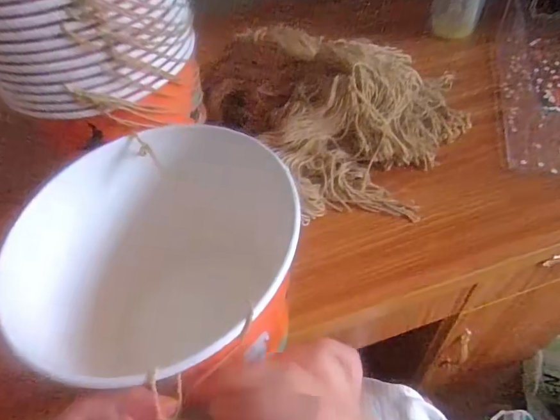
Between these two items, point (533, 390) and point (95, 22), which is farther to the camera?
point (533, 390)

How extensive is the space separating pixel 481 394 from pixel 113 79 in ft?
2.577

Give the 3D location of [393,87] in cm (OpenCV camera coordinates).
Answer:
(10.6, -11.4, 38.1)

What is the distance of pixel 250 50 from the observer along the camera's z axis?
16.49 inches

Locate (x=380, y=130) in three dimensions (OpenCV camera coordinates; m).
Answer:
(0.094, -0.074, 0.382)

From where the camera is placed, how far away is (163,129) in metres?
0.278

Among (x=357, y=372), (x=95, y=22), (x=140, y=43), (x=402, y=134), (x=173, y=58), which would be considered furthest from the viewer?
(x=402, y=134)

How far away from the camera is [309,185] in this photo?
14.98 inches

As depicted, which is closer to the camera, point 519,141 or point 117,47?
point 117,47

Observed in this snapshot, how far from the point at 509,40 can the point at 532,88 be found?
0.094m

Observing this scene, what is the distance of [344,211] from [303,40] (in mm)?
169

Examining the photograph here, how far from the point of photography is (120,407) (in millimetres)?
180

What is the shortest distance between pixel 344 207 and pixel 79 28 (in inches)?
9.88

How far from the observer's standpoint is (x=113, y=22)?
0.262 m

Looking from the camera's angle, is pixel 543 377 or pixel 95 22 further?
pixel 543 377

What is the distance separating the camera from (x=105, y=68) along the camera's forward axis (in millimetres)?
274

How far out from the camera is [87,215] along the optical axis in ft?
0.892

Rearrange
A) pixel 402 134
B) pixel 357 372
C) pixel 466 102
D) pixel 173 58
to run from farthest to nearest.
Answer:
pixel 466 102 → pixel 402 134 → pixel 173 58 → pixel 357 372

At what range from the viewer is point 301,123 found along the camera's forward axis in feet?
1.212

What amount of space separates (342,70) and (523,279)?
12.74 inches

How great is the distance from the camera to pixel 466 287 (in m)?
0.453

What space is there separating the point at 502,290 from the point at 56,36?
19.77 inches

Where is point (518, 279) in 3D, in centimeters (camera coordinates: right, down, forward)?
(27.4, 8.0, 47.1)
